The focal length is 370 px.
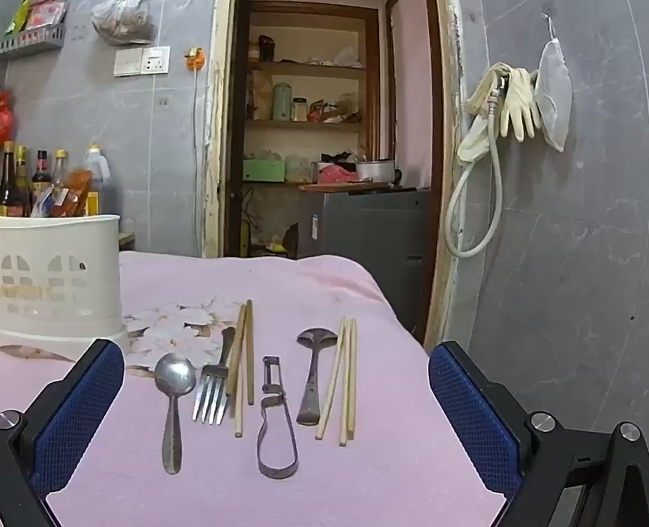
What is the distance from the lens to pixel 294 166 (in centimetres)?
219.4

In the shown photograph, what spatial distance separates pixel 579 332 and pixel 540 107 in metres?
0.52

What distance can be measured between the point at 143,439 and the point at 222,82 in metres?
0.96

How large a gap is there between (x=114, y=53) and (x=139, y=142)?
0.30 m

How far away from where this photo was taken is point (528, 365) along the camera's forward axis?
831 mm

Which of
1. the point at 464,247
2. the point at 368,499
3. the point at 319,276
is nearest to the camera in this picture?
the point at 368,499

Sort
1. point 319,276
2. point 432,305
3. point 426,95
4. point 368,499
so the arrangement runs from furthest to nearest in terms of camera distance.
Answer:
point 426,95 → point 432,305 → point 319,276 → point 368,499

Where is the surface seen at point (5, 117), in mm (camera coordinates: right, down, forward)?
(-953, -433, 720)

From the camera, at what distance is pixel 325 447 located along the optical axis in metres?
0.22

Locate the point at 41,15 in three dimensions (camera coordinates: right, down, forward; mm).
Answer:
(-838, -756, 657)

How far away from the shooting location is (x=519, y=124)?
0.75m

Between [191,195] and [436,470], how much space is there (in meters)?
0.93

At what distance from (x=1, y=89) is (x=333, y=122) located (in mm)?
1876

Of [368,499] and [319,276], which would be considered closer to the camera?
[368,499]

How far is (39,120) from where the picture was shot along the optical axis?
2.641ft

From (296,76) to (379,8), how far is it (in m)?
0.76

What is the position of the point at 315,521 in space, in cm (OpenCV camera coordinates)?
(0.1, 13.4, 15.5)

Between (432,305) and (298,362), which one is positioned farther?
(432,305)

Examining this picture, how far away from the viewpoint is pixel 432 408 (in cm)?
26.4

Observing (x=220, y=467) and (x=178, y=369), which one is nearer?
(x=220, y=467)

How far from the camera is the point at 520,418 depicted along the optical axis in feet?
0.24

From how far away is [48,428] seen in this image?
0.06 m

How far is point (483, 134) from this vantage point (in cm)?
89.0
